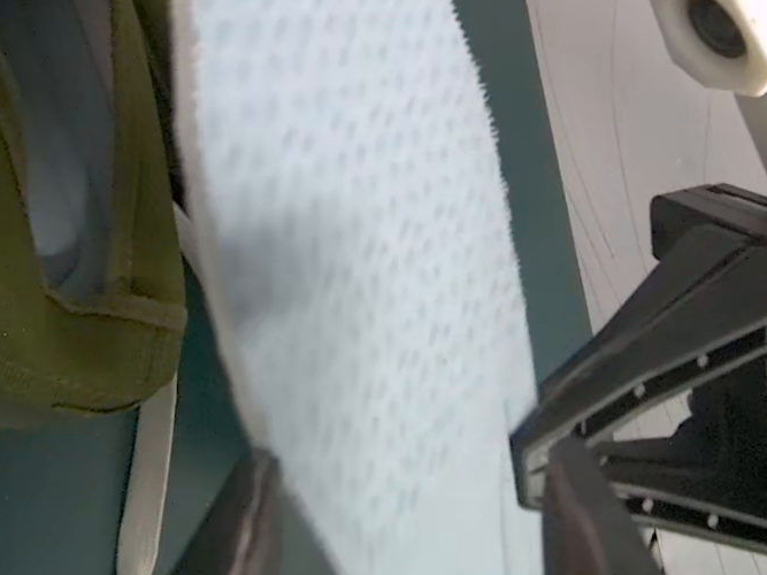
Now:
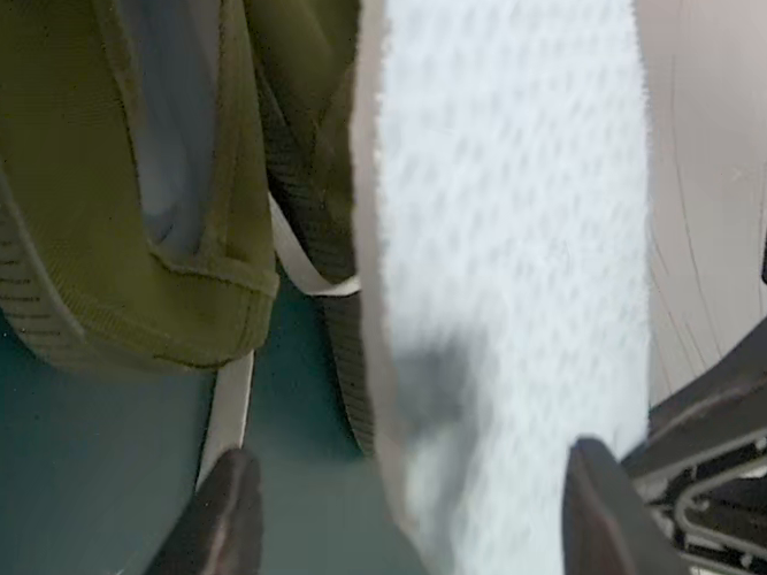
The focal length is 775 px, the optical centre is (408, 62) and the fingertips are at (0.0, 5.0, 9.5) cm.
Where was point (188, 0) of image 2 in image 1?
[85, 30]
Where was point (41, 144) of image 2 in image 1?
out of view
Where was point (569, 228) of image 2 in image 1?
[422, 210]
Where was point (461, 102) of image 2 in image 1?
[283, 99]
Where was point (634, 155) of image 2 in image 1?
[480, 144]
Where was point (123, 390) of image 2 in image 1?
[36, 443]
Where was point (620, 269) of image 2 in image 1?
[484, 248]
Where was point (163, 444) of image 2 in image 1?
[85, 493]
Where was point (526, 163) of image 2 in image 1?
[364, 153]
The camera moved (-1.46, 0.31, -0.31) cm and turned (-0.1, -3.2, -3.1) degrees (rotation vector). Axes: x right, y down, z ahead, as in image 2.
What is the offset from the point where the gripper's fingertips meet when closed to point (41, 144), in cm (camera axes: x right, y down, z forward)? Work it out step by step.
Match in image 1: out of view, so can't triangulate
Depth by eye: about 17.7 cm
Right of the camera = (x - centre x) * depth / focal length = (41 - 408) * 17.7 / 775 = -8.4 cm
Down from the camera = (y - centre y) * depth / focal length = (144 - 62) * 17.7 / 775 = 1.9 cm
From the fingertips = (right, down, depth) - fingertips = (-8.4, 1.9, 17.7) - (0.0, 5.0, 9.5) = (-8.4, -3.1, 8.2) cm
Between the fingers? no
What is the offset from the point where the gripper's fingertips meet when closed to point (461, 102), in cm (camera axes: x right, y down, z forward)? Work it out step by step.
Match in image 1: (283, 99)
Lens distortion: small
With the camera's turn undone = (283, 99) rotated by (0.1, 3.2, 3.1) degrees = (325, 92)
Disparity in x = 325 - 461 = -136 px
Pixels from centre = 325 - 408 = -83 px
Depth = (focal length * move right - pixels from centre * move ahead) / disparity = (775 * (-1.46) - (-83) * (-0.31)) / (-136) = (-1131.5 - 25.73) / (-136) = -1157.23 / (-136) = 8.5 cm
Right of the camera = (x - centre x) * depth / focal length = (461 - 408) * 8.5 / 775 = 0.6 cm
Down from the camera = (y - centre y) * depth / focal length = (102 - 62) * 8.5 / 775 = 0.4 cm
From the fingertips = (right, down, depth) - fingertips = (0.6, 0.4, 8.5) - (0.0, 5.0, 9.5) = (0.6, -4.6, -1.0) cm
Between the fingers? no
